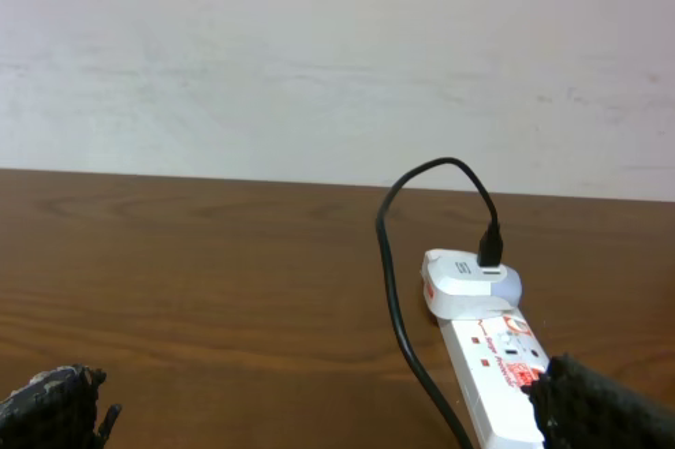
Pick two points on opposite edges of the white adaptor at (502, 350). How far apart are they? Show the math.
Real span ≈ 6.5 cm
Endpoints: (453, 367), (536, 339)
Span in pixels = √((536 - 453)² + (367 - 339)²) = 88 px
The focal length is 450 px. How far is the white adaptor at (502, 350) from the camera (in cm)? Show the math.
Distance = focal length × real span / span in pixels = 450 × 6.5 / 88 = 33.2 cm
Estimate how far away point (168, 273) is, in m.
0.426
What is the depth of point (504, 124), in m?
0.577
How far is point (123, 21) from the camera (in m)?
0.526
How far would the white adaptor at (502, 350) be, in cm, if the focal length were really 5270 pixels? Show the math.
Distance = focal length × real span / span in pixels = 5270 × 6.5 / 88 = 389.3 cm
